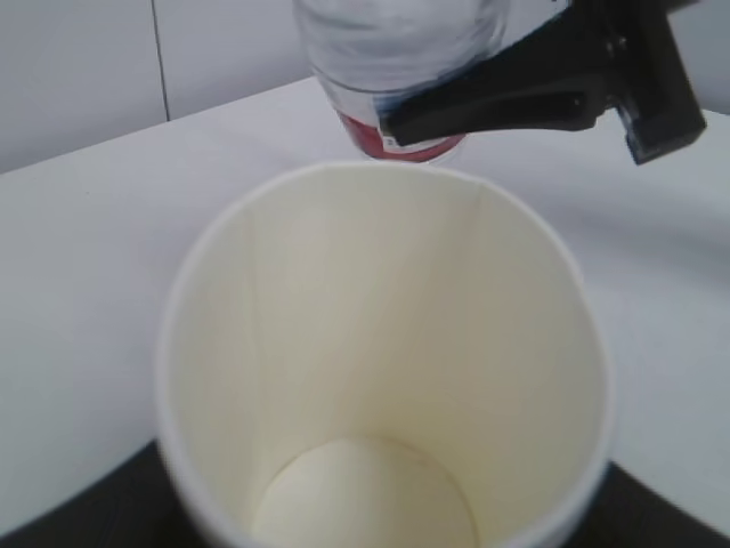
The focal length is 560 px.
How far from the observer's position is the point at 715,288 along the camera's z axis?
0.965 ft

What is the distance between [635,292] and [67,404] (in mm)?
259

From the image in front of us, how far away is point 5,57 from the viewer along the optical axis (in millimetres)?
316

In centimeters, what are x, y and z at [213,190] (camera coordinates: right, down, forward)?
(-9.0, -3.9, 33.3)

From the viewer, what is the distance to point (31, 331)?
0.23 meters

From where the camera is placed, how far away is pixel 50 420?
0.20 meters

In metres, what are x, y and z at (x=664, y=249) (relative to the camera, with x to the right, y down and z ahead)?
(0.170, -0.003, 0.321)

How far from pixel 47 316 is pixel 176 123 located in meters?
0.21

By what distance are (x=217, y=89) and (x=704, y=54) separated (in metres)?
0.43

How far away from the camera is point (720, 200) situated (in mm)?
377

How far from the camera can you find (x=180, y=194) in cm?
32.6

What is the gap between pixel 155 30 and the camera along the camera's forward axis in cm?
38.4

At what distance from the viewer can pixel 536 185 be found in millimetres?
373

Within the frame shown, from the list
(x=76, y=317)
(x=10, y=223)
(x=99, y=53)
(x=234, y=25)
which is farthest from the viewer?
(x=234, y=25)

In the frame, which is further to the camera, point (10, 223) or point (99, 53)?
point (99, 53)

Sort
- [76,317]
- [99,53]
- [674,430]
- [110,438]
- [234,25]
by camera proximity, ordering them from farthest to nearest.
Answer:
[234,25], [99,53], [76,317], [674,430], [110,438]

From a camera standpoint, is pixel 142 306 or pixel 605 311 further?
pixel 605 311

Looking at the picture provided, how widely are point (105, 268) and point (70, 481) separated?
0.370ft

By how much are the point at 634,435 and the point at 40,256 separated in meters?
0.27

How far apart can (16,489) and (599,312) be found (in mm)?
244

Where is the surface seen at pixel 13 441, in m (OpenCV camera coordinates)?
(-0.116, 0.061, 0.187)

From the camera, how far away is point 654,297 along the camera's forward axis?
0.929 ft

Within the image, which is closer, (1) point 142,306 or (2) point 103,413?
(2) point 103,413
